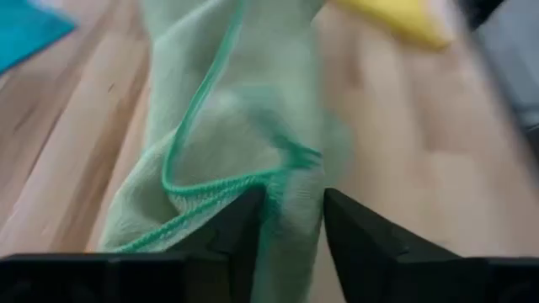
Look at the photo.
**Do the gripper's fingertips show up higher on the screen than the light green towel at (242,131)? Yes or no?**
No.

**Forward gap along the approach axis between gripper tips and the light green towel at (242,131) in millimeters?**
The gripper's remaining advance to be level with the light green towel at (242,131) is 30 mm.

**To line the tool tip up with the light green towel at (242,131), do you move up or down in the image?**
The gripper, to aim squarely at the light green towel at (242,131), must move in the image up.

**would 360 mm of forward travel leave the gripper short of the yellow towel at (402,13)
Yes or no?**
No

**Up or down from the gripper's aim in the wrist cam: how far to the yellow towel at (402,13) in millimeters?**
Viewed through the wrist-mounted camera, the yellow towel at (402,13) is displaced vertically from the gripper's boresight by 100 mm up.

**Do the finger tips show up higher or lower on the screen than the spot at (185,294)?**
In the shot, the finger tips appear higher than the spot at (185,294).

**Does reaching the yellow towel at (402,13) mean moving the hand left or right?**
The lateral correction needed for the yellow towel at (402,13) is to the right.

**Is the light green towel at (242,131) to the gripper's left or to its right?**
With the gripper as reference, the light green towel at (242,131) sits to the left.

